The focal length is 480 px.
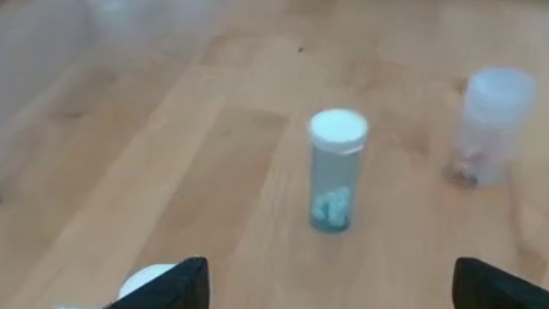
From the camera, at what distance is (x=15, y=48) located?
424 mm

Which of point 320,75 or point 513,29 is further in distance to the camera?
point 513,29

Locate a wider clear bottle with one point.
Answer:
(494,127)

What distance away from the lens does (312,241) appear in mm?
247

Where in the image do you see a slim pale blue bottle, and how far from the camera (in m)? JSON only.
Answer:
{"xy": [334, 170], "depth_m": 0.225}

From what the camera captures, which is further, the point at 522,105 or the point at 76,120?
the point at 76,120

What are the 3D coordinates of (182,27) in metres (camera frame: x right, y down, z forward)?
(-0.082, -0.112, 0.445)

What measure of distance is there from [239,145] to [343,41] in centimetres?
16.1

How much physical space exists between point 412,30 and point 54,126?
0.301 meters

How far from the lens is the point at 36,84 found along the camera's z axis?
0.377 meters

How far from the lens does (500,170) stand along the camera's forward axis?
27.1cm

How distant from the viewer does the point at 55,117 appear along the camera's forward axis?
342 mm

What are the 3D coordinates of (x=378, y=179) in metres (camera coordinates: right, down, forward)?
(0.061, 0.015, 0.282)

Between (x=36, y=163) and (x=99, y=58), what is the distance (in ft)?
0.432

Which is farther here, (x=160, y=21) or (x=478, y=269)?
(x=160, y=21)

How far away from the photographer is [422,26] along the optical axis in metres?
0.437

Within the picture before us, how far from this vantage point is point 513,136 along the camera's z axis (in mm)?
257

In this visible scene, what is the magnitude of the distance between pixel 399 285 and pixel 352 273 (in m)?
0.022

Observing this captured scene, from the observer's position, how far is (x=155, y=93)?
0.361 meters
